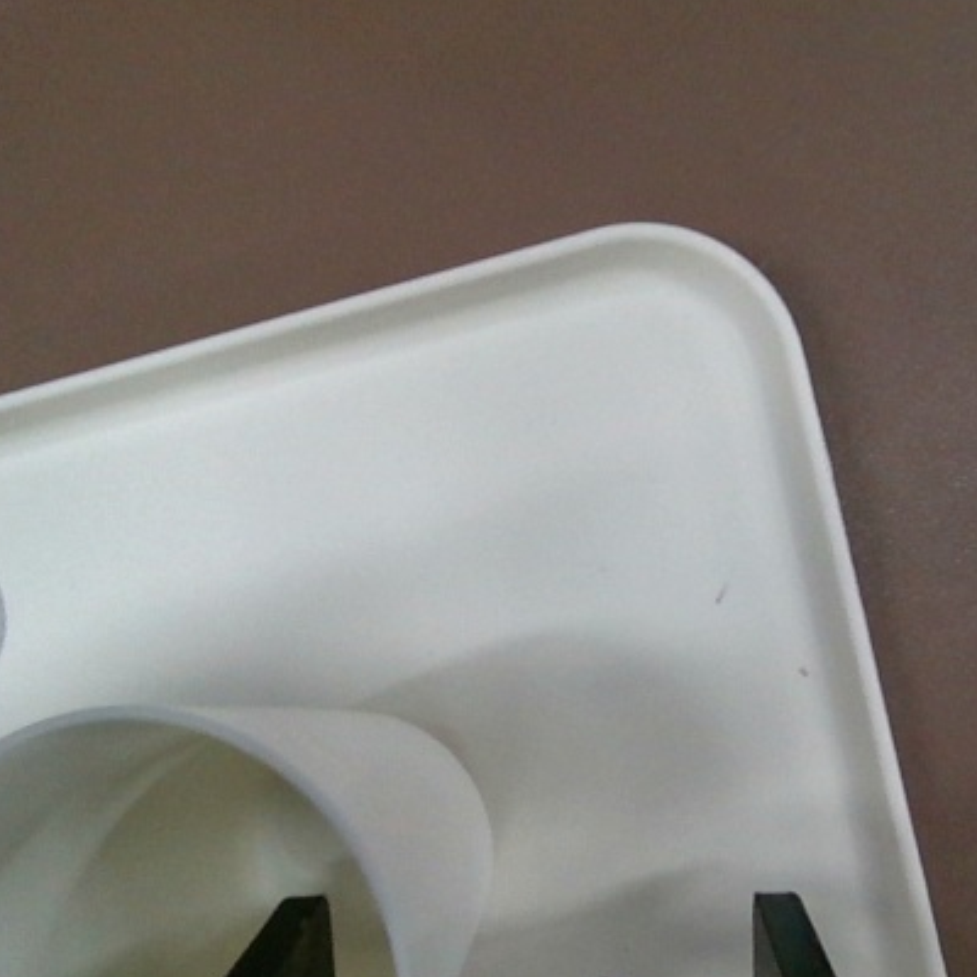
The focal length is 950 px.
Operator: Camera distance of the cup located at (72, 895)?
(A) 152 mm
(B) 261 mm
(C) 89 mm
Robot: A
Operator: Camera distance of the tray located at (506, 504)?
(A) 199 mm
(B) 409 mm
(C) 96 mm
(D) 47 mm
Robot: A
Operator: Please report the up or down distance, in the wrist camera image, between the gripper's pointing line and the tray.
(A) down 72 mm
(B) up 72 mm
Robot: B
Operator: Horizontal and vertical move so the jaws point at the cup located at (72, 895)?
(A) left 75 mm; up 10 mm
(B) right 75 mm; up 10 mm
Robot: A
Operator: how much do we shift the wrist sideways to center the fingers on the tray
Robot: left 9 mm
